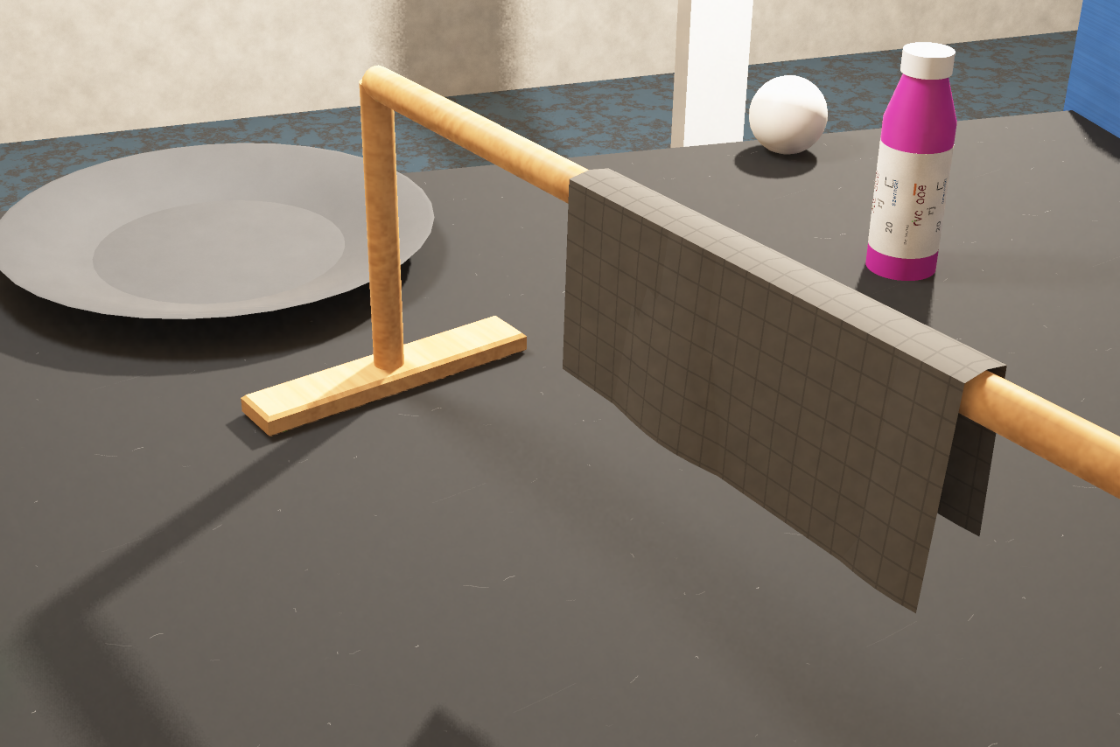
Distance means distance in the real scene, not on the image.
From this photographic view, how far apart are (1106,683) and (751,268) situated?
0.236m

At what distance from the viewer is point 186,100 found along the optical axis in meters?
3.559

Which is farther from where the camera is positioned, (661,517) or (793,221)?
(793,221)

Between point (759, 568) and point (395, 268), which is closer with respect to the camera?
point (759, 568)

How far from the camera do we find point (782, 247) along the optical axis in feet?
3.269

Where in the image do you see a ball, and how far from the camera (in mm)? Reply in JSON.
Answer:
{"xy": [787, 115], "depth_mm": 1104}

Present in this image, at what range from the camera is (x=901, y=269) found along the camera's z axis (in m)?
0.953

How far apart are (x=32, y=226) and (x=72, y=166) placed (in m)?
2.510

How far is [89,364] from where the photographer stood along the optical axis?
33.50 inches

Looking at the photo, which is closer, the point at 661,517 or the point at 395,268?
the point at 661,517

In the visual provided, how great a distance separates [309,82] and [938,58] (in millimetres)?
2904

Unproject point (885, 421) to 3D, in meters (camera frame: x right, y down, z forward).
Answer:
(0.108, 0.016, 0.516)

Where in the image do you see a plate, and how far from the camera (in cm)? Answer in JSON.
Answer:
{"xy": [202, 231], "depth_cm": 99.8}

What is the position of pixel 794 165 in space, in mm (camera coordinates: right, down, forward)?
(170, -150, 1122)

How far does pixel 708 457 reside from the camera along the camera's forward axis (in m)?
0.597

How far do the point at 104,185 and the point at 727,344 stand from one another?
59.6 centimetres

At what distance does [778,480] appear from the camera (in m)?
0.567

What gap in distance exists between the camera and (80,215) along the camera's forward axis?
0.999 meters

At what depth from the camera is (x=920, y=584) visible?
20.45 inches
